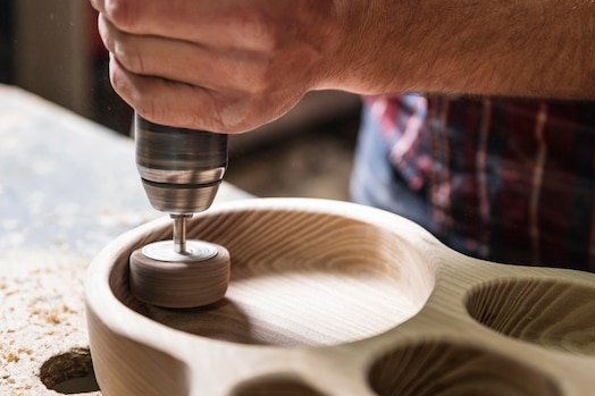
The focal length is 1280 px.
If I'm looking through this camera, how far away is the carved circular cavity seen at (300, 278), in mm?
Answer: 614 millimetres
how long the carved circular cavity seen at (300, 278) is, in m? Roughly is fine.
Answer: 0.15 metres
